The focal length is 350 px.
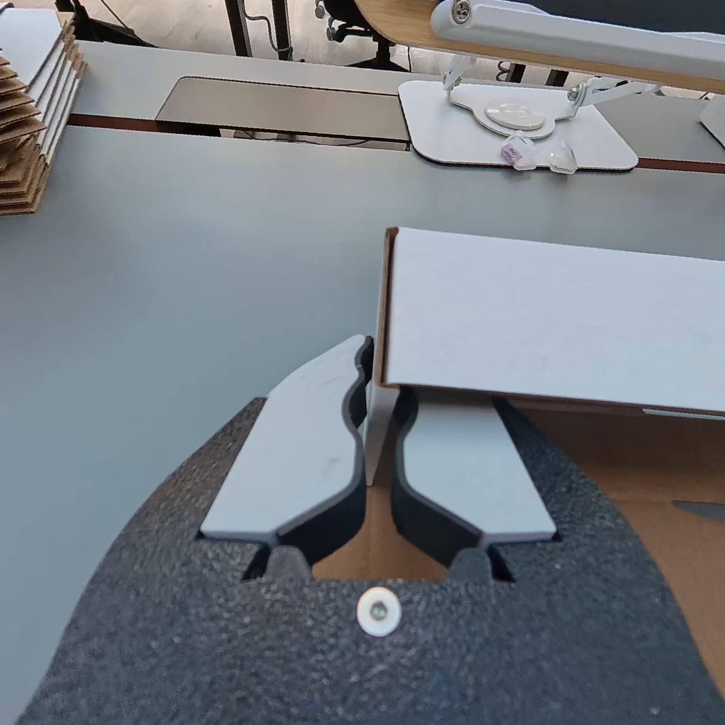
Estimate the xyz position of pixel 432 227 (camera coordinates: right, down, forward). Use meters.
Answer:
(0.056, -0.103, 0.271)

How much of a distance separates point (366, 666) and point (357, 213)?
0.909ft

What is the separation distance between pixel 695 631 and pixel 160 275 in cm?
32.4

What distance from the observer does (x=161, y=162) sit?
0.298m

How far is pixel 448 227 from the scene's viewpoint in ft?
0.895

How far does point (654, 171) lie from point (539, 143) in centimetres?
11.7

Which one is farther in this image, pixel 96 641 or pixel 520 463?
pixel 520 463

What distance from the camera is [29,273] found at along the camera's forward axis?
8.94 inches

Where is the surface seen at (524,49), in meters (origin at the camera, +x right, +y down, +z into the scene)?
(0.106, -0.201, 0.225)

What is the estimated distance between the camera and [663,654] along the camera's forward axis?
0.045 metres

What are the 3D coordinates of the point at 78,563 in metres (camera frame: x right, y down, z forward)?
(-0.111, 0.079, 0.146)

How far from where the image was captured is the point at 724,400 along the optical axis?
77 millimetres

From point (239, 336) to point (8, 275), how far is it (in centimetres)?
14.5

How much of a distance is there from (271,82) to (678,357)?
45.9 centimetres

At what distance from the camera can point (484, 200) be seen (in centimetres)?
29.4

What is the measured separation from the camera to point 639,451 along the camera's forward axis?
0.581ft

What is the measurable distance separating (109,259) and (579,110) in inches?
19.08

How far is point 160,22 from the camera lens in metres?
2.350

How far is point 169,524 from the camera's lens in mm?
65

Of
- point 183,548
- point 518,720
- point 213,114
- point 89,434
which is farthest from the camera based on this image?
point 213,114

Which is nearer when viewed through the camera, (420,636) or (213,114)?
(420,636)

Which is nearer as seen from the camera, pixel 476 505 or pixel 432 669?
pixel 432 669

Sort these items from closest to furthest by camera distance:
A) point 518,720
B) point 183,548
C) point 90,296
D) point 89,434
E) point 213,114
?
point 518,720, point 183,548, point 89,434, point 90,296, point 213,114
